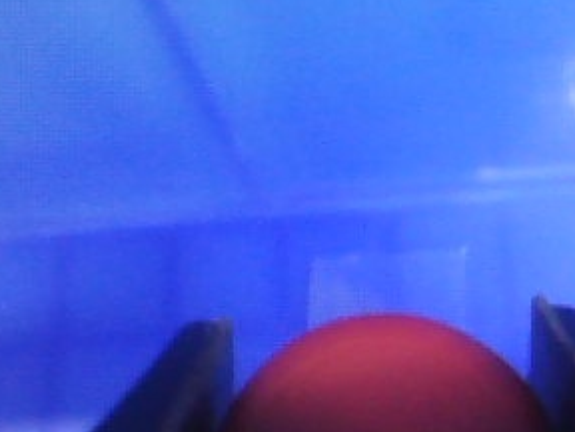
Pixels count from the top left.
[request] Tell me by how much pixel (358, 291) is farther from the camera than pixel (94, 29).
[reply] Around 5.4 cm.
[request] what is distance of pixel (382, 391) to the camera
[reply] Around 10.4 cm.
[request] Give me the depth of pixel (418, 279).
[reply] Around 19.2 cm.
[request] Pixel (392, 269) — depth?
[reply] Around 19.3 cm.
[request] How far does the camera sit from pixel (356, 165)?
[reply] Around 18.7 cm.
[request] What is the distance between the camera and pixel (478, 213)?
[reply] Around 19.4 cm.
[request] Straight-line distance, pixel (356, 165) to pixel (418, 279)?
[reply] Around 2.6 cm.
